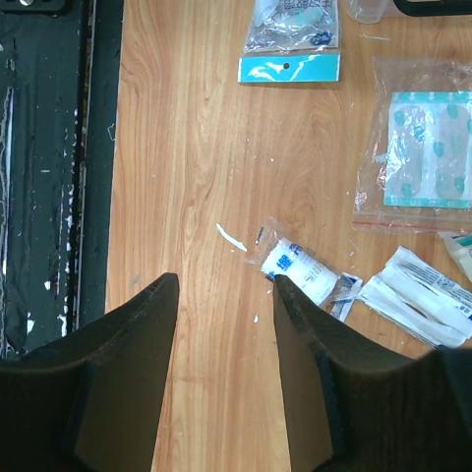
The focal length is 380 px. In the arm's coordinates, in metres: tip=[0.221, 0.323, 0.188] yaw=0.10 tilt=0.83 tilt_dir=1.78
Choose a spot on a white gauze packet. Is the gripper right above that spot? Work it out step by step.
White gauze packet: at (442, 314)
Spot straight below the gripper: (257, 250)
Error right in the image: about 0.143 m
Error up in the image: about -0.050 m
Image right, in the arm's axes = (cos(yaw), sin(yaw)) = (cos(0.10), sin(0.10)) = (0.995, 0.100)
Image up, in the arm's axes = (-sin(yaw), cos(yaw)) = (-0.100, 0.995)
Move = error right * image right + error up * image up = 0.143 * (0.995, 0.100) + (-0.050) * (-0.100, 0.995) = (0.147, -0.035) m
Goal = tip + move = (0.221, 0.323) + (0.147, -0.035) = (0.368, 0.288) m
Length of the move = sqrt(0.147^2 + (-0.035)^2) = 0.151 m
Lined up (within 0.02 m)? 0.151 >= 0.02, so no
